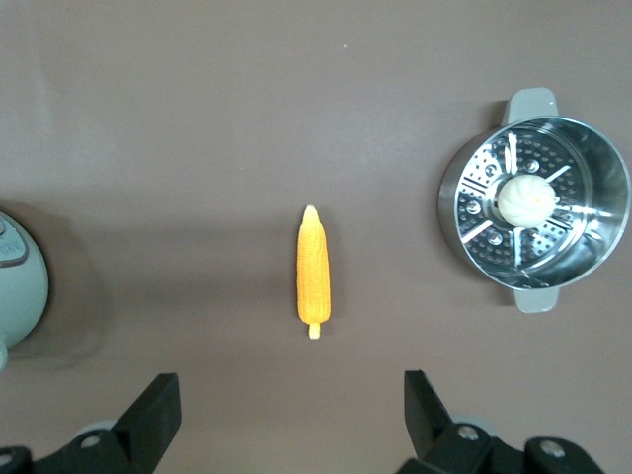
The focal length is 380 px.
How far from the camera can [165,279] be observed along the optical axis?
618 mm

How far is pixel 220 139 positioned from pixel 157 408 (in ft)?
1.67

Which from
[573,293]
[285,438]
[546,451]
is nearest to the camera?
[546,451]

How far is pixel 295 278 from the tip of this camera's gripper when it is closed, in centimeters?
45.2

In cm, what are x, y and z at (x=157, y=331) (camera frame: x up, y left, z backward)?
(-15.4, 26.7, -63.1)

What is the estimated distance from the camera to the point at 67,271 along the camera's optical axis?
0.62 metres

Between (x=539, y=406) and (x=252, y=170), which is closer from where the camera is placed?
(x=252, y=170)

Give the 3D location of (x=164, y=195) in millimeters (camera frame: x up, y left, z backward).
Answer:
(68, 241, -596)

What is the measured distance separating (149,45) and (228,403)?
0.58 metres

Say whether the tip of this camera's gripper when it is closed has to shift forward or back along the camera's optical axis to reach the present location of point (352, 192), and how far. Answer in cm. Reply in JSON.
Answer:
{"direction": "forward", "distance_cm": 42.8}

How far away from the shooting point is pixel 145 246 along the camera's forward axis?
609 mm

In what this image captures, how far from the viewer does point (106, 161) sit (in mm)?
589

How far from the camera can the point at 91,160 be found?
0.59 metres

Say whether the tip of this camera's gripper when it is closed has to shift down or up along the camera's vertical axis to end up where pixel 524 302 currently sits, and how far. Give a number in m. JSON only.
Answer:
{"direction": "down", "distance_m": 0.033}

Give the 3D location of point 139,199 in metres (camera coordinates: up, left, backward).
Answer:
(0.061, 0.280, -0.598)

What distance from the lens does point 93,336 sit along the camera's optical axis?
63.4cm

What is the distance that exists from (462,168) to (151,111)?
463 mm

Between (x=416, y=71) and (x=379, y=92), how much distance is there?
0.06 meters

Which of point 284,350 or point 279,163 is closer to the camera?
point 279,163

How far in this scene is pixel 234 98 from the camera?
0.57 m

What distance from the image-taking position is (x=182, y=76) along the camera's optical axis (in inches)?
22.35

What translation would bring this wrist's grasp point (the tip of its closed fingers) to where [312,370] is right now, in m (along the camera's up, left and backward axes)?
(-0.162, -0.001, -0.475)

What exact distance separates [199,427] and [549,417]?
60.0 centimetres

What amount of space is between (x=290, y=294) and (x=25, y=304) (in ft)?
1.28

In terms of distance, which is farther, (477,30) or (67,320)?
(67,320)

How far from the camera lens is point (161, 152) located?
0.59 meters

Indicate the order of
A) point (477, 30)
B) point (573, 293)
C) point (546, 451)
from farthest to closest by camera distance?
point (573, 293)
point (477, 30)
point (546, 451)
